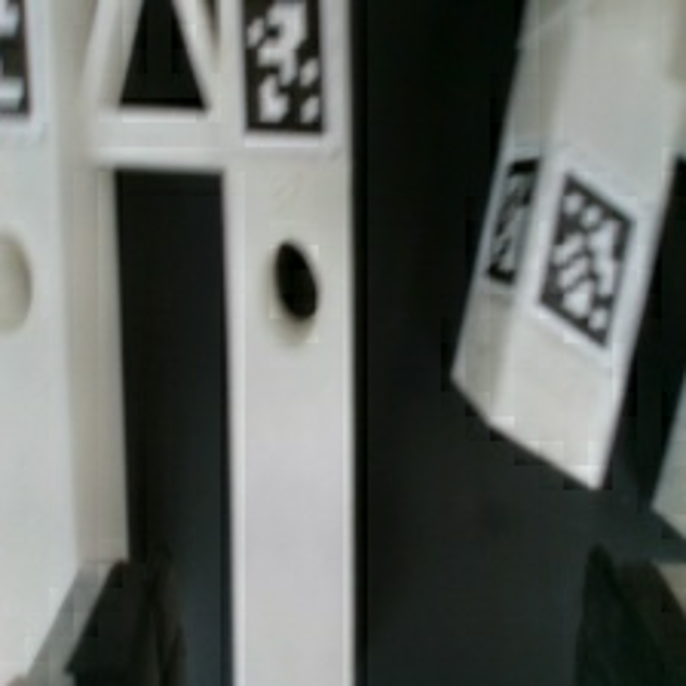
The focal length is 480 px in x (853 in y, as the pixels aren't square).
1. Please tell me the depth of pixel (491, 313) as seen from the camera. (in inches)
5.2 inches
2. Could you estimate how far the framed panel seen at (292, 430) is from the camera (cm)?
12.2 centimetres
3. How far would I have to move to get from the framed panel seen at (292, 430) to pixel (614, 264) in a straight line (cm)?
8.3 centimetres
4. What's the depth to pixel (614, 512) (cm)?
15.7 centimetres
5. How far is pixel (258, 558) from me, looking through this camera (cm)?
12.5 centimetres
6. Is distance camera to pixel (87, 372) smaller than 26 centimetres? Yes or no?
Yes
